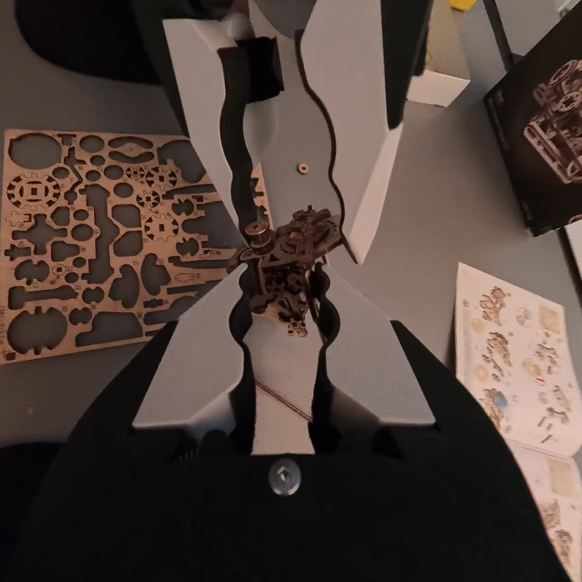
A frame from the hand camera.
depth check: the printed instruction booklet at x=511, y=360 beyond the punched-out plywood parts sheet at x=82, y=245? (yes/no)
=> yes
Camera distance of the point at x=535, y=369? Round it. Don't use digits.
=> twenty-six centimetres
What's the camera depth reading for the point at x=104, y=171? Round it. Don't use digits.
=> twenty centimetres
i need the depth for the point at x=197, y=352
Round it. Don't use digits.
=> eight centimetres
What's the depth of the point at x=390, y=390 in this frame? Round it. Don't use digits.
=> seven centimetres
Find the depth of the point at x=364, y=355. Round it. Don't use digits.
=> eight centimetres
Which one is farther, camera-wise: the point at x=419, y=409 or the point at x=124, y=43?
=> the point at x=124, y=43
